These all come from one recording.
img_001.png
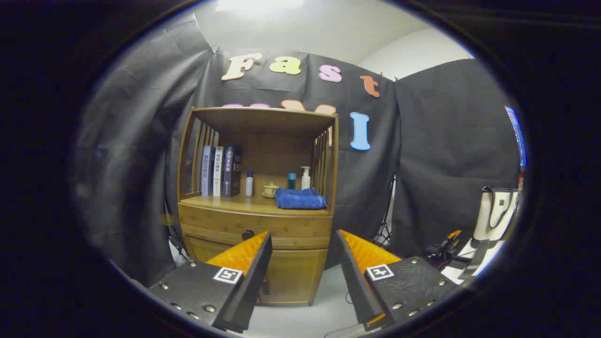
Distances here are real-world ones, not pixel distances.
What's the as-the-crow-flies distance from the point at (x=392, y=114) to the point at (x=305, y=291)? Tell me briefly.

Roughly 57.3 in in a straight line.

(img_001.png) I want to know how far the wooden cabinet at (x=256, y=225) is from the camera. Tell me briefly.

Looks like 17.5 in.

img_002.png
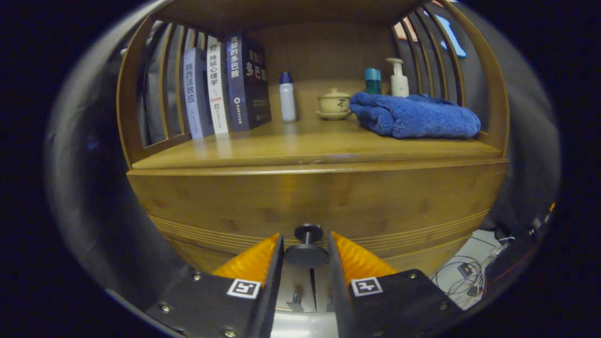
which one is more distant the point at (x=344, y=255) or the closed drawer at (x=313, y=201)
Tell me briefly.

The closed drawer at (x=313, y=201), by depth.

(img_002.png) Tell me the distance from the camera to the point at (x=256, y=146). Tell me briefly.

Around 7.8 in.

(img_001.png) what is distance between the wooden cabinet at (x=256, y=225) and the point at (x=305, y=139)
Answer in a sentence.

My estimate is 23.8 in.

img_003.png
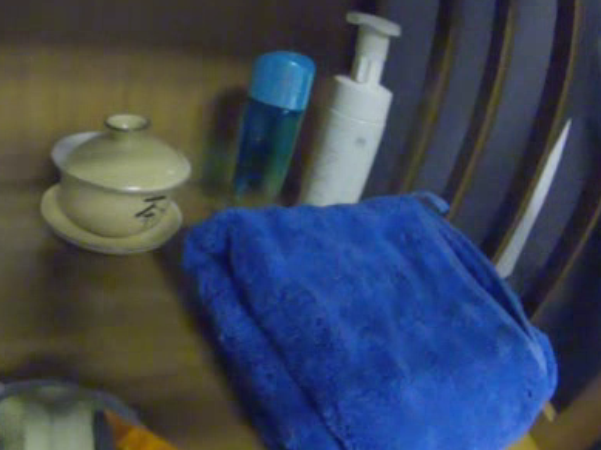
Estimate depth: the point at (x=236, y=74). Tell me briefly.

Roughly 14.9 in.

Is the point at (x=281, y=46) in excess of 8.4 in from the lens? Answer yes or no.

Yes.

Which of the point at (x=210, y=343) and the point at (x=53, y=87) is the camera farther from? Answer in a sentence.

I think the point at (x=53, y=87).

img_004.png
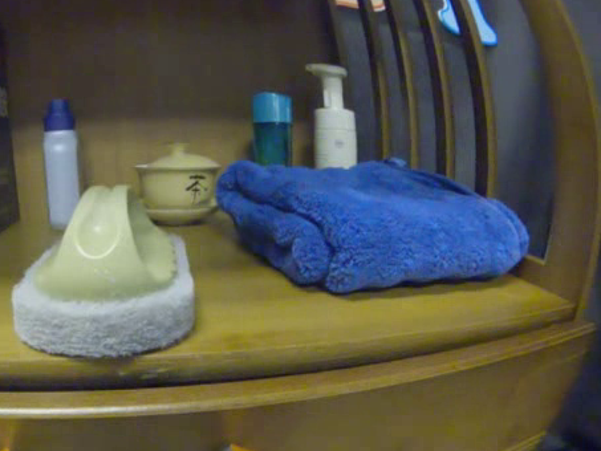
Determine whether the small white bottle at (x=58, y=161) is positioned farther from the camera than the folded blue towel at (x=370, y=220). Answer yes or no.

Yes.

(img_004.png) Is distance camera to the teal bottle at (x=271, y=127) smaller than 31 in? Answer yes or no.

Yes.

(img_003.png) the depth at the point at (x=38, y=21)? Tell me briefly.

Somewhere near 10.9 in.

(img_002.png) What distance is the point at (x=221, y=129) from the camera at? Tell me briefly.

Around 13.8 in.

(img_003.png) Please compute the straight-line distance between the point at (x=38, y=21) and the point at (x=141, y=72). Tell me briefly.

Estimated: 3.4 in.

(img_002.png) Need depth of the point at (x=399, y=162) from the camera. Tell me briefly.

Around 5.4 in.

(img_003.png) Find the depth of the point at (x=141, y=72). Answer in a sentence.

I'd say 13.3 in.

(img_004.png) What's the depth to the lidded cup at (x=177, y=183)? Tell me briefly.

Approximately 14.7 in.

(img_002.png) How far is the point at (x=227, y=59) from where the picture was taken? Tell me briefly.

Somewhere near 10.8 in.

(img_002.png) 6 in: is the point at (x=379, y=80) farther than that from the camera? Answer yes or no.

Yes.

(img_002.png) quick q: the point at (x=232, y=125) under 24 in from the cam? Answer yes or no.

Yes.

